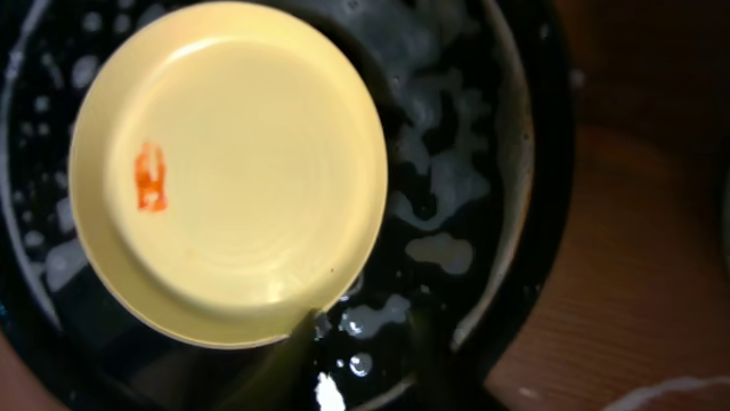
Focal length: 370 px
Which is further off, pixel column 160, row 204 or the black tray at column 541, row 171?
Pixel column 160, row 204.
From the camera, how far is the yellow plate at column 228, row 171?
22 centimetres.
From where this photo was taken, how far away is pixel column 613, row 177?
19 centimetres.
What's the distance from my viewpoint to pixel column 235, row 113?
22 centimetres.
